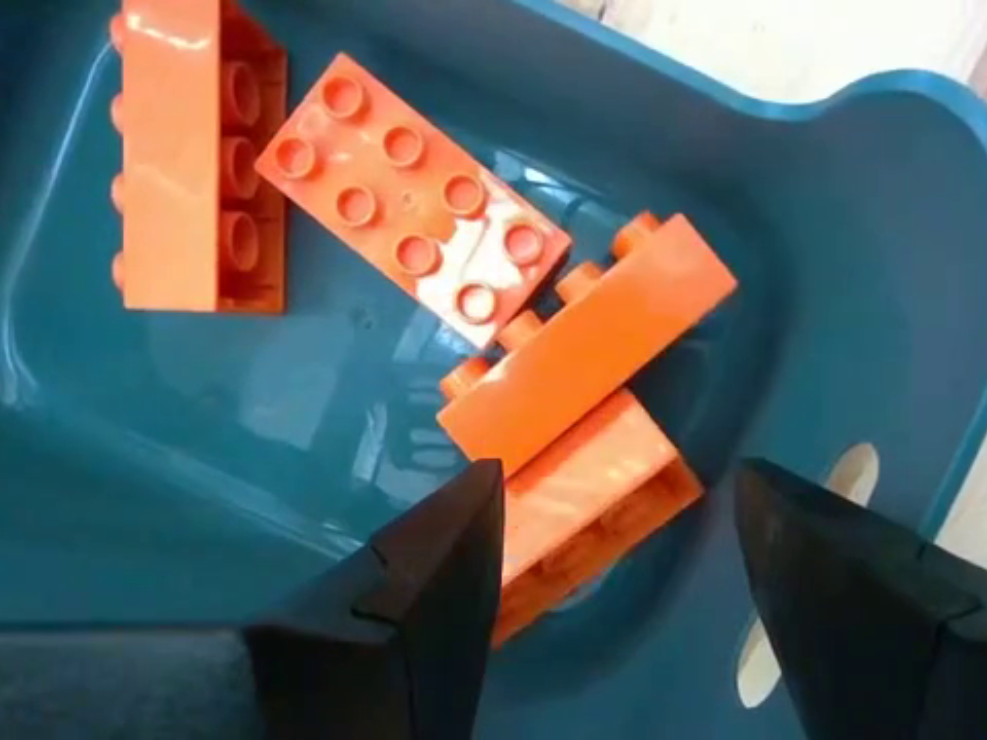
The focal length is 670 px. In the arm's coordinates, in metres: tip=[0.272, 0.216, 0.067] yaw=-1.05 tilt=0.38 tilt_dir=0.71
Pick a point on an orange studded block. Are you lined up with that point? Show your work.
Orange studded block: pixel (521, 399)
Spot straight below the gripper: (616, 473)
Error right in the image: about -0.019 m
Error up in the image: about 0.015 m
Image right, in the arm's axes = (cos(yaw), sin(yaw)) = (cos(-1.05), sin(-1.05)) = (0.498, -0.867)
Image up, in the arm's axes = (-sin(yaw), cos(yaw)) = (0.867, 0.498)
Move = error right * image right + error up * image up = -0.019 * (0.498, -0.867) + 0.015 * (0.867, 0.498) = (0.004, 0.024) m
Target = tip + move = (0.272, 0.216) + (0.004, 0.024) = (0.276, 0.240) m
Distance to move = sqrt(0.004^2 + 0.024^2) = 0.024 m
Lined up (within 0.02 m)? 0.024 >= 0.02, so no
